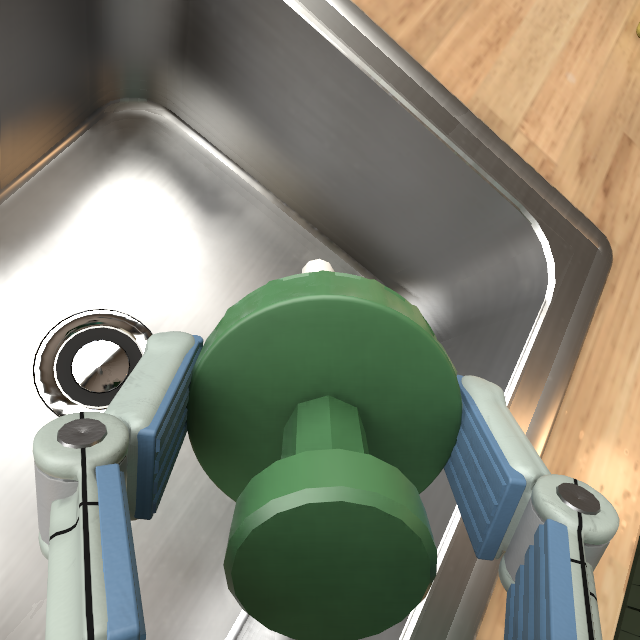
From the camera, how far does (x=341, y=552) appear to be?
0.256ft

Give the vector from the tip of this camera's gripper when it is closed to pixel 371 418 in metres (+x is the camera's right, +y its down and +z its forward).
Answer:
(0.011, 0.001, -0.007)

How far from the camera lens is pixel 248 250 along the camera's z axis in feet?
1.455

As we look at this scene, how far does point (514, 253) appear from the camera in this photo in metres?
0.364

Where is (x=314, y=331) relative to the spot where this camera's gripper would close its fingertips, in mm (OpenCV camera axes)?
(-2, -21, -16)

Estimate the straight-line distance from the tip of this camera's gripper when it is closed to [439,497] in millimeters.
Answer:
191

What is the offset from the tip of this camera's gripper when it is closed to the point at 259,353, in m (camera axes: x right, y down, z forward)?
(-0.015, -0.015, -0.014)

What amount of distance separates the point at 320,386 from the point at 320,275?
2.7 centimetres

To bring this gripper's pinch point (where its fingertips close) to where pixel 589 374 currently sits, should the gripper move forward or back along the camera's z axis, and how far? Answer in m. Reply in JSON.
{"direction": "forward", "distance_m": 0.204}

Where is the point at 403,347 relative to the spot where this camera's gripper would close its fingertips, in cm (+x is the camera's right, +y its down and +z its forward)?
(1.8, -1.7, -1.4)

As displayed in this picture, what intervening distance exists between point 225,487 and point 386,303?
6.4 centimetres

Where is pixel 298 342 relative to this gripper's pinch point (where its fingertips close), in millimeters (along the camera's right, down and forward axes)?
(-6, -18, -15)

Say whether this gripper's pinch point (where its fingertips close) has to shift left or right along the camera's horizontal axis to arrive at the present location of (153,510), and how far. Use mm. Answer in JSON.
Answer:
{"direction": "left", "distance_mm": 34}

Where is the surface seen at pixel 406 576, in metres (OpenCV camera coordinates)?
(0.014, 0.043, 0.080)

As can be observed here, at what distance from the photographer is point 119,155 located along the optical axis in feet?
1.379

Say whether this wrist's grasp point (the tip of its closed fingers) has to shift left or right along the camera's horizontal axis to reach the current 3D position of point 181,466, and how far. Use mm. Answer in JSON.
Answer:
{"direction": "left", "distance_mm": 109}

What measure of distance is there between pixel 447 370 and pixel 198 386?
0.059m

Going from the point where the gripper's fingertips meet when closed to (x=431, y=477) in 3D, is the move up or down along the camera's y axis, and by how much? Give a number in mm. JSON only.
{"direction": "down", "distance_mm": 18}

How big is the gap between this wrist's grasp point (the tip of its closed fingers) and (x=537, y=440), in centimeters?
22.0

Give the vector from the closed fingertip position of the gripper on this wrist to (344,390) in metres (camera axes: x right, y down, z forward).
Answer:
(0.005, -0.006, -0.010)
